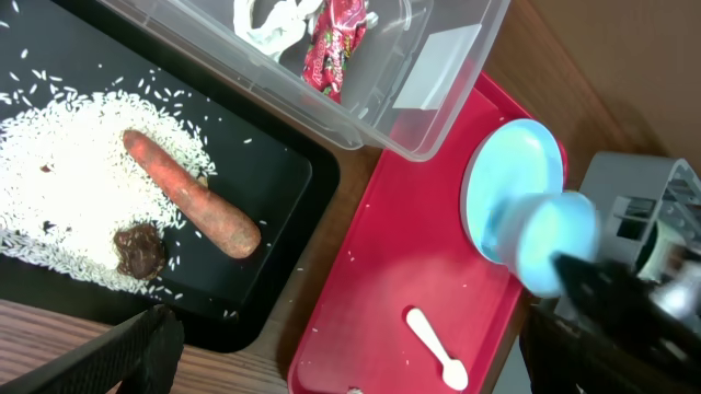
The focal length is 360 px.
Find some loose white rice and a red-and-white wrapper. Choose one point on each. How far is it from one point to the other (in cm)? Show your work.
Loose white rice: pixel (76, 164), depth: about 24.9 cm
Red-and-white wrapper: pixel (333, 49), depth: about 29.1 cm
Difference in the image plane: about 20.5 cm
Depth difference = 29.1 - 24.9 = 4.2 cm
Total distance = sqrt(difference in the image plane^2 + depth difference^2) = sqrt(20.5^2 + 4.2^2) = 20.9 cm
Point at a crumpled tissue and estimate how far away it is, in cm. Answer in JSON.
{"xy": [274, 20], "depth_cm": 26.8}
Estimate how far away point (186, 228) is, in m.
0.291
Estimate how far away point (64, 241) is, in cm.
25.2
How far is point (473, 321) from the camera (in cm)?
47.8
